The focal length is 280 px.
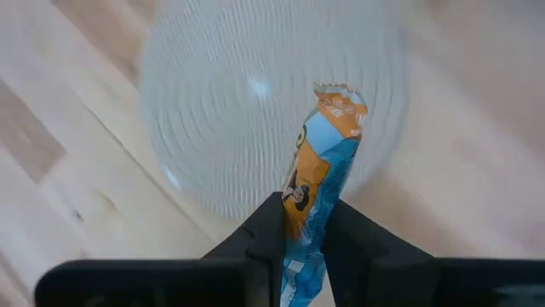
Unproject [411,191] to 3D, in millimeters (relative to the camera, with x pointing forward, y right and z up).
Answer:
(182, 92, -24)

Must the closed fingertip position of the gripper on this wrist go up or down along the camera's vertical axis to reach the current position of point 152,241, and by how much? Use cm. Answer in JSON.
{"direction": "down", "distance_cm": 5.2}

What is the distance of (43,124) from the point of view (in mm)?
249

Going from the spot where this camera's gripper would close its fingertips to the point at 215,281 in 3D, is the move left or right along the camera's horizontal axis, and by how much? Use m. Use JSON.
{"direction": "left", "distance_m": 0.018}

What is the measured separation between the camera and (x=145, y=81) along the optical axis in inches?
8.52

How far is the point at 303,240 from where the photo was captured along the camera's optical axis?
9.0cm

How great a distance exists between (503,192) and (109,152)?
0.290 metres

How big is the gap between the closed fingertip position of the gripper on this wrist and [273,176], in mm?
86

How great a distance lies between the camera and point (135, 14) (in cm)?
22.7

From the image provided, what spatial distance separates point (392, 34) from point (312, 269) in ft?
0.510

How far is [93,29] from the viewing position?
23.7 centimetres

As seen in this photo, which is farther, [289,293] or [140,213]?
[140,213]

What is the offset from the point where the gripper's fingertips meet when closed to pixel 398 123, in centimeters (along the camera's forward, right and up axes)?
(6.8, 6.9, 3.9)

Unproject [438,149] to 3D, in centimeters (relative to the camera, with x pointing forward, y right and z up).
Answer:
(17.9, 10.7, 0.4)

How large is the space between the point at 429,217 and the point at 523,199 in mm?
54

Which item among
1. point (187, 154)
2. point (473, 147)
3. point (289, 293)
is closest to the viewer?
point (289, 293)

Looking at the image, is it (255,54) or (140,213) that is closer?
(255,54)

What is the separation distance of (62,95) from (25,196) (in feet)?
0.329

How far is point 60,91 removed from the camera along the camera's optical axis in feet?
0.802

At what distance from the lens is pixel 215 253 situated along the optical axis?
62mm

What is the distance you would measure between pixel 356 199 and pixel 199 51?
0.156 meters

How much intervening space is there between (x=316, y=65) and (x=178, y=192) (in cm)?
14.1

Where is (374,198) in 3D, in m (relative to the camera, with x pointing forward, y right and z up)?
(0.187, 0.068, -0.029)

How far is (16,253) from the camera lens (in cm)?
25.5

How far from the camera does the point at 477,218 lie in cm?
17.4

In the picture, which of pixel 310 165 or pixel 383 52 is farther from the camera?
pixel 383 52

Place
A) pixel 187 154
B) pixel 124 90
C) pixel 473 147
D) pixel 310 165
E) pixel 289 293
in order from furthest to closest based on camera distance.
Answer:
pixel 124 90
pixel 187 154
pixel 473 147
pixel 289 293
pixel 310 165
